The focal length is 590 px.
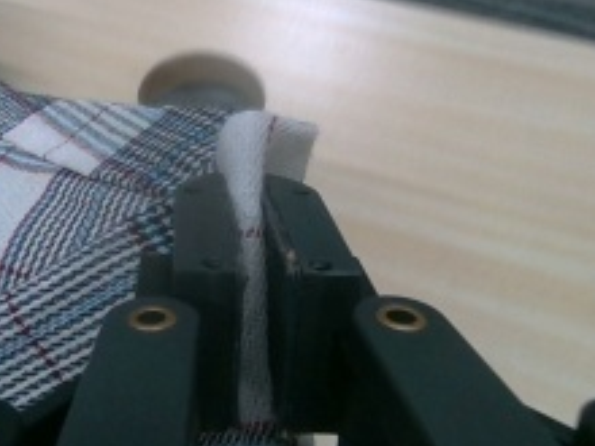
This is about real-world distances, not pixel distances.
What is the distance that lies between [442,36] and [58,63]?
162mm

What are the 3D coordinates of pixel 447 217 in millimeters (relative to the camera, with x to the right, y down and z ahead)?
(49, -2, 212)

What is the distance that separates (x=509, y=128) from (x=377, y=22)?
72mm

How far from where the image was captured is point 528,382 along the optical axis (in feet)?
0.610

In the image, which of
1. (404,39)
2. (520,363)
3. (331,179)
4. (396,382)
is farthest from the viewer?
(404,39)

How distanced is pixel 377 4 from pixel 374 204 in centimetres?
10.9

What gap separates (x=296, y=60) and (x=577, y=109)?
0.360 feet

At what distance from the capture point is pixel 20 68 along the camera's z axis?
0.711 ft

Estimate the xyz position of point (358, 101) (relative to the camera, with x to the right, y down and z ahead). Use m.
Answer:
(0.023, -0.048, 0.235)

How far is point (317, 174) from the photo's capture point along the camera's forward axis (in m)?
0.214

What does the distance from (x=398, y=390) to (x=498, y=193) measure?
0.561 ft

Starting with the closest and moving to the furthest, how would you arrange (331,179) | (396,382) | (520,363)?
1. (396,382)
2. (520,363)
3. (331,179)

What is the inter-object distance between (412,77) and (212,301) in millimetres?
191

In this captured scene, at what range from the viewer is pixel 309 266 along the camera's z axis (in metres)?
0.078

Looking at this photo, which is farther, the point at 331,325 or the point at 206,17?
the point at 206,17

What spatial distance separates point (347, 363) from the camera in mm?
77

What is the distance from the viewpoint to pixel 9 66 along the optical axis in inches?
8.52

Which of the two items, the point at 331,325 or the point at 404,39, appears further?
the point at 404,39

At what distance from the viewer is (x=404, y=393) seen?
0.203 feet

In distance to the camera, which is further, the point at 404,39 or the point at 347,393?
the point at 404,39

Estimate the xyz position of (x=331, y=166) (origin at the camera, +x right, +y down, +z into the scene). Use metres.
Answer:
(0.011, -0.021, 0.216)

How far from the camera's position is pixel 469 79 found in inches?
9.83

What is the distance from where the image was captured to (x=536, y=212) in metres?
0.219
